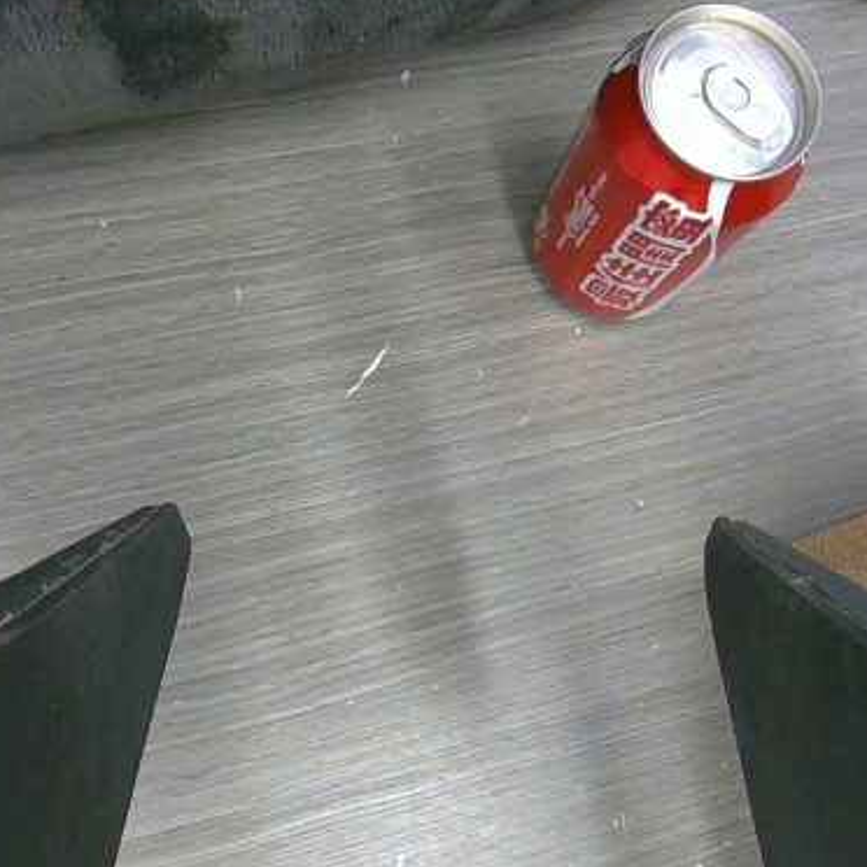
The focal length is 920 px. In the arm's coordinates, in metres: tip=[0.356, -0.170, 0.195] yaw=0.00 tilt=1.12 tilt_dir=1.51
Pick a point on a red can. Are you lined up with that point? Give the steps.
Red can: pixel (667, 171)
Going straight down, the gripper lands at: (373, 594)
Error right in the picture ≈ 0.071 m
Error up in the picture ≈ 0.111 m
Picture right, in the arm's axes = (cos(yaw), sin(yaw)) = (cos(0.00), sin(0.00)) = (1.000, 0.000)
Picture up, in the arm's axes = (-sin(yaw), cos(yaw)) = (0.000, 1.000)
Move = error right * picture right + error up * picture up = 0.071 * (1.000, 0.000) + 0.111 * (0.000, 1.000) = (0.071, 0.111) m
Goal = tip + move = (0.356, -0.170) + (0.071, 0.111) = (0.427, -0.059) m
Length of the move = sqrt(0.071^2 + 0.111^2) = 0.132 m
Lined up (within 0.02 m)? 0.132 >= 0.02, so no
